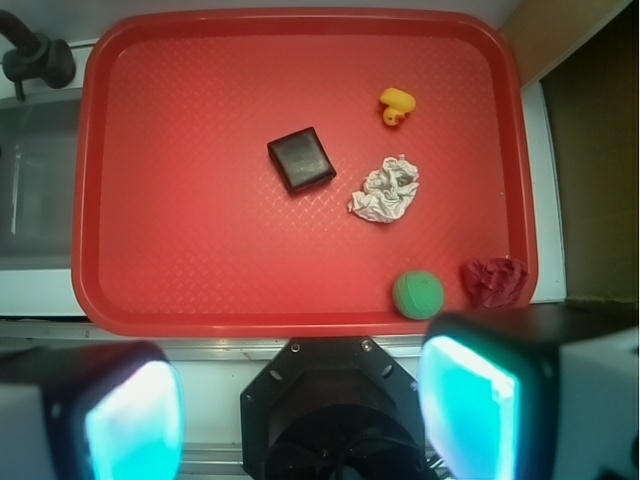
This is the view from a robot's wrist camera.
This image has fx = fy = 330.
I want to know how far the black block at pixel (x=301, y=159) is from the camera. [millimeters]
Around 292 millimeters
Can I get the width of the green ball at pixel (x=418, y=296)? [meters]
Around 0.045 meters
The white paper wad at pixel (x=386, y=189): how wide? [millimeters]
Around 66 millimeters
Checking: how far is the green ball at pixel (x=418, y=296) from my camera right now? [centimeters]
Around 28.1 centimeters
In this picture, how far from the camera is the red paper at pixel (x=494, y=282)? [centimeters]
Around 29.1 centimeters
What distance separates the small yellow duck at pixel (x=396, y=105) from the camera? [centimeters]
Around 30.9 centimeters
